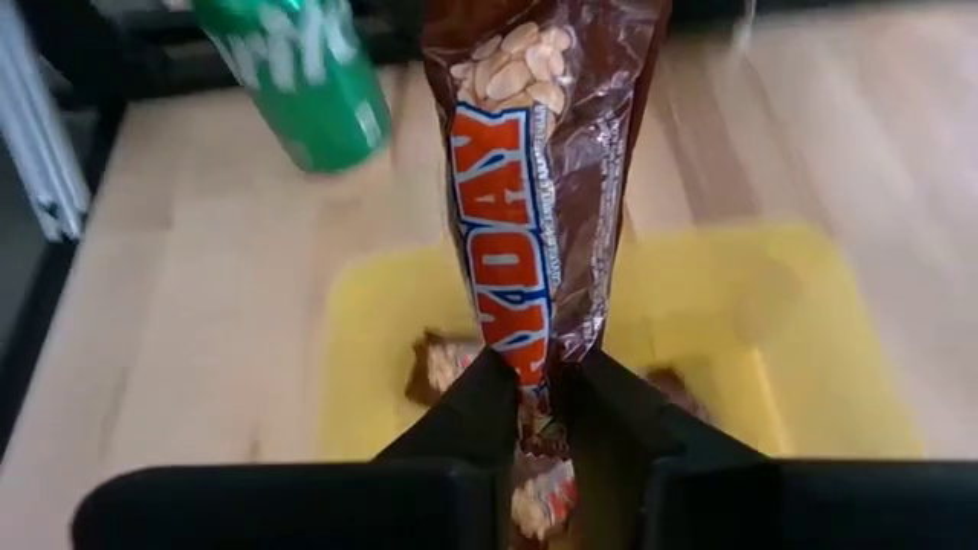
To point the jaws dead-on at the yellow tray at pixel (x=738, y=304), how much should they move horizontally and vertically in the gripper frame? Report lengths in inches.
right: 3.6 in; down: 1.2 in
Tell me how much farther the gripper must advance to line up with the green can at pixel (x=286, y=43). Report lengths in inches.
~5.2 in
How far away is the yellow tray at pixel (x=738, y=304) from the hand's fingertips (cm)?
~13.7 cm
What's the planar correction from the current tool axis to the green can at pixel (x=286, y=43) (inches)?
left: 4.0 in; up: 2.9 in
